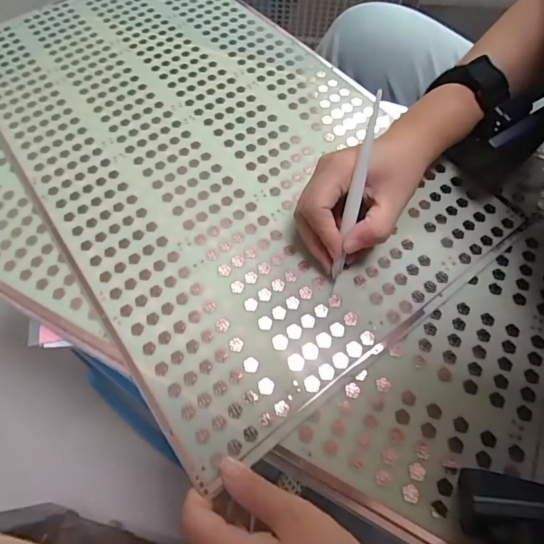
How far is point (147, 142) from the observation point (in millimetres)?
395

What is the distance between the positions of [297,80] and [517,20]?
0.637 ft

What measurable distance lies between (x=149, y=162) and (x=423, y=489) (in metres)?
0.327

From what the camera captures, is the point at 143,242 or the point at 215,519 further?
the point at 143,242

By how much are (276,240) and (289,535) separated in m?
0.198

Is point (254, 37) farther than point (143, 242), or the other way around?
point (254, 37)

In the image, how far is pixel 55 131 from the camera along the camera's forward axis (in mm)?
397

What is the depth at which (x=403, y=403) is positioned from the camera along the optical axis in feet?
1.053

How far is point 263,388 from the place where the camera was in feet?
1.039

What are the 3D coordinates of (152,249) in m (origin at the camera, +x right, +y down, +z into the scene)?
(-0.101, -0.020, 0.351)

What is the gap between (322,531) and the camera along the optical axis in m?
0.260

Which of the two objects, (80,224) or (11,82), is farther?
(11,82)

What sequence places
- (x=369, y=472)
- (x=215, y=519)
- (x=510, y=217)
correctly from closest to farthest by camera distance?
(x=215, y=519) < (x=369, y=472) < (x=510, y=217)

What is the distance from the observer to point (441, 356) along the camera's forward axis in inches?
13.13

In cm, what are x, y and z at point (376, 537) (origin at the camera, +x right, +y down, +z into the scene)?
(6.3, 16.3, 30.2)

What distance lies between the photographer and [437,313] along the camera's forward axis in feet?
1.123

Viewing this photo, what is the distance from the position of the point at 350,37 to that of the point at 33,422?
0.710 metres

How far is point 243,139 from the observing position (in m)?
0.399

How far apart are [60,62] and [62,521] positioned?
1.659 ft

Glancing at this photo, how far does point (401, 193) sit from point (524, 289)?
0.126m

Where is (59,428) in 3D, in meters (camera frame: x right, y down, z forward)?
(-0.334, 0.241, 0.679)

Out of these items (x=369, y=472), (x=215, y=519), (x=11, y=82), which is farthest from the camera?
(x=11, y=82)

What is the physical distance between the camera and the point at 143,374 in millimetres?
314
